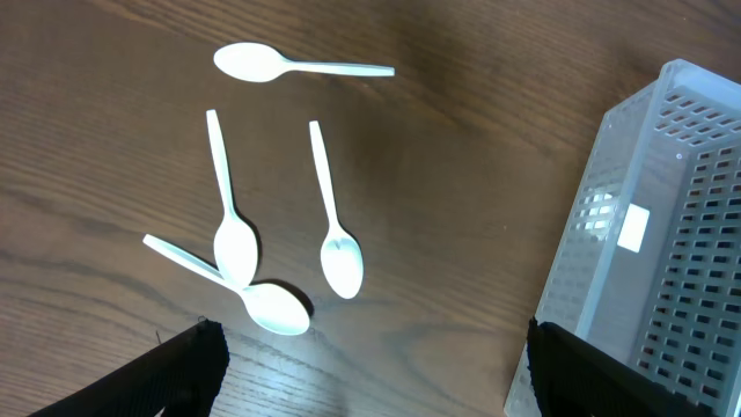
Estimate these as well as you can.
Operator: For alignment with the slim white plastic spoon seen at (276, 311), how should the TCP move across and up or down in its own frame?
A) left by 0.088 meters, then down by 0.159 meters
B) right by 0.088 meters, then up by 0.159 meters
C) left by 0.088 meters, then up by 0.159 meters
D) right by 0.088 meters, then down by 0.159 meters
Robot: A
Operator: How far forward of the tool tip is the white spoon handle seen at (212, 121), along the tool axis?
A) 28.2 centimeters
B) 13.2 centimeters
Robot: A
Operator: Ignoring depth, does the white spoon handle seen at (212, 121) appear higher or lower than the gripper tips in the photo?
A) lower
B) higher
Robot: B
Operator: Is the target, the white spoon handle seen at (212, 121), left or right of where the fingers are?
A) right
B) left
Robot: B
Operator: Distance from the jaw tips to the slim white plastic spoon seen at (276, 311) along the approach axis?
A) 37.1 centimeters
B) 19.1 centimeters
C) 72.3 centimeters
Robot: B
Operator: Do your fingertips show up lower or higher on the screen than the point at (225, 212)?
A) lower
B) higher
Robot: A
